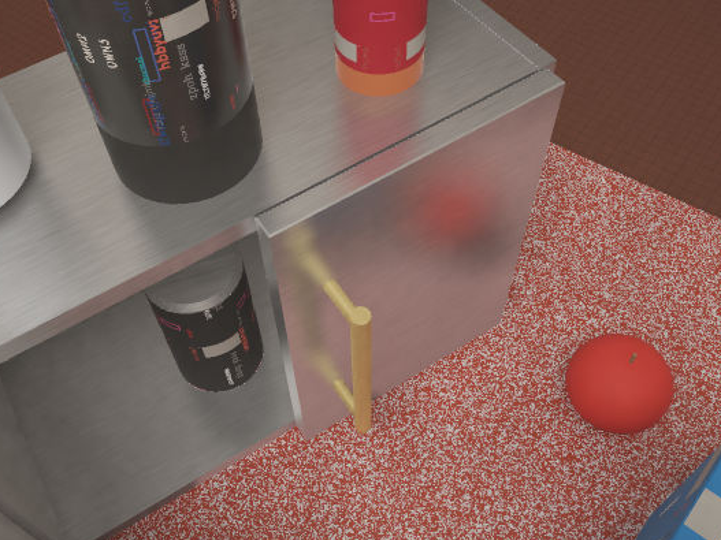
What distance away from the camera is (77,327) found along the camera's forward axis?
0.594 metres

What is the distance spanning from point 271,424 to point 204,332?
101 mm

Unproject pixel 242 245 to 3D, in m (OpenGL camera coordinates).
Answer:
(-0.100, 0.021, -0.637)

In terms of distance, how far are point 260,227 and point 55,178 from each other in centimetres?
10.9

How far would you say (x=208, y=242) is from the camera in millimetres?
347

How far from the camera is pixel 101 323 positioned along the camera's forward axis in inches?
23.45

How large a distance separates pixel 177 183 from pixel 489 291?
0.270m

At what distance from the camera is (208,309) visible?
466 mm

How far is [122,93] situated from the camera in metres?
0.299

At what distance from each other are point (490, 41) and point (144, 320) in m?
0.343

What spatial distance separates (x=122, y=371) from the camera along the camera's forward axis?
22.52 inches

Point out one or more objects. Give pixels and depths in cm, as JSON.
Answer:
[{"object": "can", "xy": [210, 320], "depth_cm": 47.6}]

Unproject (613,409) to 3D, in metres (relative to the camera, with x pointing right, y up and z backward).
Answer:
(0.163, -0.090, -0.515)

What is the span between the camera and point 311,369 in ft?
1.542

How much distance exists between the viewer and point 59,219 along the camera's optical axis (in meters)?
0.352
